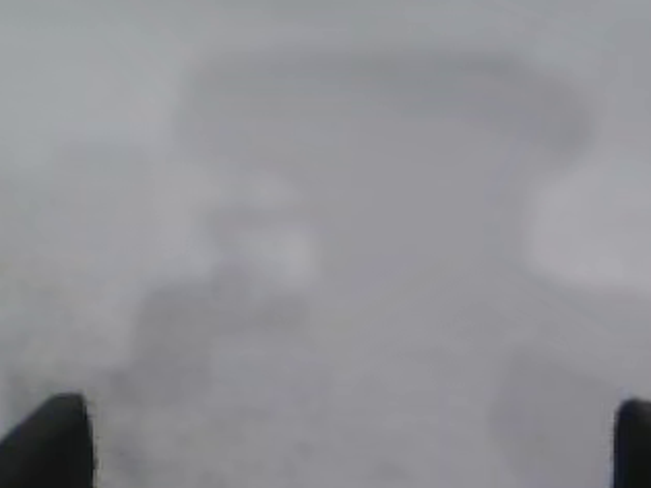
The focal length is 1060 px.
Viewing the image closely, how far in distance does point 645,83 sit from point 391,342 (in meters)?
0.075

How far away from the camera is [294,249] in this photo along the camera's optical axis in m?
0.222

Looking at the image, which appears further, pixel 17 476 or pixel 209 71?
pixel 209 71

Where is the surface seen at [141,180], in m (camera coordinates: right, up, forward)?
(-0.039, 0.013, 0.226)

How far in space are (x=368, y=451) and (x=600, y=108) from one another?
0.280ft

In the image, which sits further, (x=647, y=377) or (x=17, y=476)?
(x=647, y=377)

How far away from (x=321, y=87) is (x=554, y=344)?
7.2cm

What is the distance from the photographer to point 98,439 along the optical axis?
0.742ft

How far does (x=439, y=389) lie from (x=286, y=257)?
0.042 metres

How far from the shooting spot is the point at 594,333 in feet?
0.706

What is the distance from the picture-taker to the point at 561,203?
216mm

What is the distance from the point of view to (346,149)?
221 mm

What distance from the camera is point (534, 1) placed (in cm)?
21.7

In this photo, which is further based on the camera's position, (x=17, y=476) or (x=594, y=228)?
(x=594, y=228)

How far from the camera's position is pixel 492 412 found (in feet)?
0.711

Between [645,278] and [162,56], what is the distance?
0.111 meters

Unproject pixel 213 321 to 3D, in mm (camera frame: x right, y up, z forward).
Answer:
(-23, -16, 224)

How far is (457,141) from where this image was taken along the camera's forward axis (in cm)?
21.9

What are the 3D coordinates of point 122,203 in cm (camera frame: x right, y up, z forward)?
(-4.3, 0.9, 22.7)

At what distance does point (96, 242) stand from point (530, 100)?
9.6cm

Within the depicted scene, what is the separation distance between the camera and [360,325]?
220 mm
